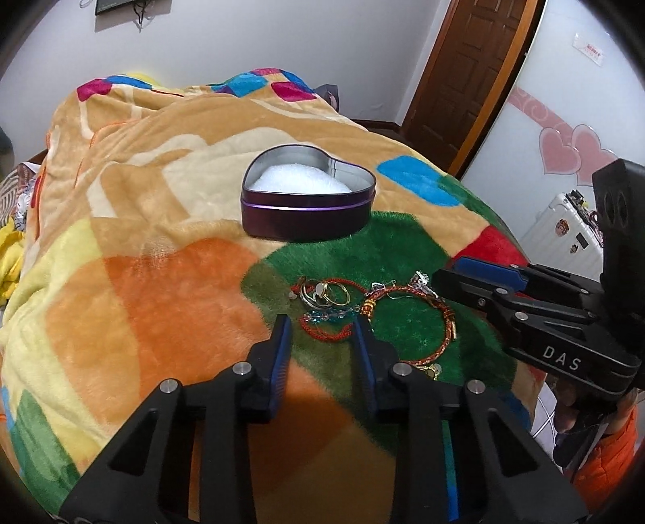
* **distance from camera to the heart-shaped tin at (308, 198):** 15 centimetres.
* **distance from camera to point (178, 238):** 15 centimetres.
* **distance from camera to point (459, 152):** 101 centimetres.
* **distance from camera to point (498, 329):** 10 centimetres.
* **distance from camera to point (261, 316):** 12 centimetres.
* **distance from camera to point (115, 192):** 15 centimetres.
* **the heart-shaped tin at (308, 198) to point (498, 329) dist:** 13 centimetres.
